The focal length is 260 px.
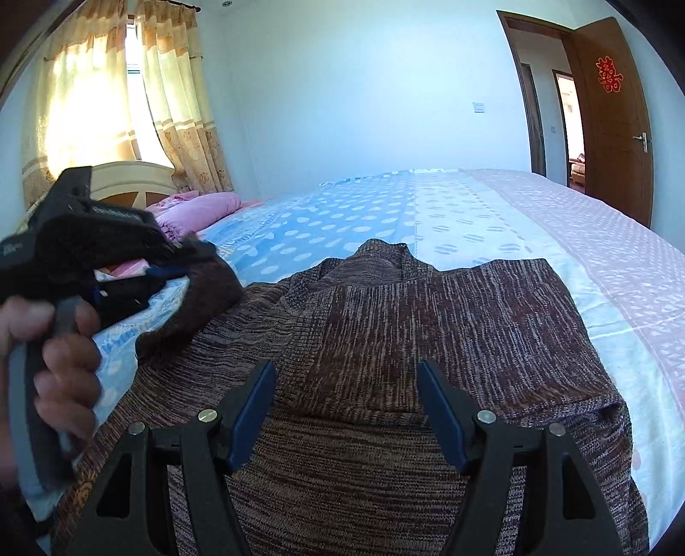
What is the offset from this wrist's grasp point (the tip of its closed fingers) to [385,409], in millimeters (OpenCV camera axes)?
(21, 29, 9)

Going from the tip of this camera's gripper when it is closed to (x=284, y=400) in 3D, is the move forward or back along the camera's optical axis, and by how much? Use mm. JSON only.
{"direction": "forward", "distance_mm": 26}

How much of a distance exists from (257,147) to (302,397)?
242.8 centimetres

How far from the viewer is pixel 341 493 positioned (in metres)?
0.100

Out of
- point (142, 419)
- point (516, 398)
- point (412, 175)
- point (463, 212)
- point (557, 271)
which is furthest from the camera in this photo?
point (412, 175)

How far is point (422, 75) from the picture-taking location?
142.5 cm

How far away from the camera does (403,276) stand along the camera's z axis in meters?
0.257

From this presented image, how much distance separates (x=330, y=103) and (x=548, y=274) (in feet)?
7.103

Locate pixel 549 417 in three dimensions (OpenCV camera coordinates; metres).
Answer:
(0.112, 0.068, 0.099)

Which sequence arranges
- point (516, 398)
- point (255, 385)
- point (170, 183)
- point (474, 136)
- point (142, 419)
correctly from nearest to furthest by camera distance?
point (255, 385) < point (516, 398) < point (142, 419) < point (170, 183) < point (474, 136)

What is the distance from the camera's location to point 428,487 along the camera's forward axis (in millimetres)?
94

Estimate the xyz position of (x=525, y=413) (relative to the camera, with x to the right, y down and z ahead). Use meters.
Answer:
(0.099, 0.065, 0.108)

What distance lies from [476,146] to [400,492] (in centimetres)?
221.4

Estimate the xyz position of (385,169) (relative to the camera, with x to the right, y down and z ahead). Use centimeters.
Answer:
(31.7, -99.7, 191.1)

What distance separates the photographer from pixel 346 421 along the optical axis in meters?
0.137

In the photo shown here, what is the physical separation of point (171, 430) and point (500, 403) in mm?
156

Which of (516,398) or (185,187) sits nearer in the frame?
(516,398)

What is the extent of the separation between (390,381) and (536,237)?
0.323m

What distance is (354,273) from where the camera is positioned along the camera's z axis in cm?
27.2

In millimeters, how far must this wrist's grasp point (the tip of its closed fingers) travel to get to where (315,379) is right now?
47

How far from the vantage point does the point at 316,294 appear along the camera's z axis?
0.248 m

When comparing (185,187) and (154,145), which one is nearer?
(154,145)

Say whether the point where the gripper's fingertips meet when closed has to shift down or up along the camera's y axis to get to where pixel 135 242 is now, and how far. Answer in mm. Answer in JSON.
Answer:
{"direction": "up", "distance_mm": 68}

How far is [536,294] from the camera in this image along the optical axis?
174mm

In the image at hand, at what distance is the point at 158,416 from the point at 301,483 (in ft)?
0.477

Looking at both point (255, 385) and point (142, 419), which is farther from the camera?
point (142, 419)

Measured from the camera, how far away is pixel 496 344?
0.154 m
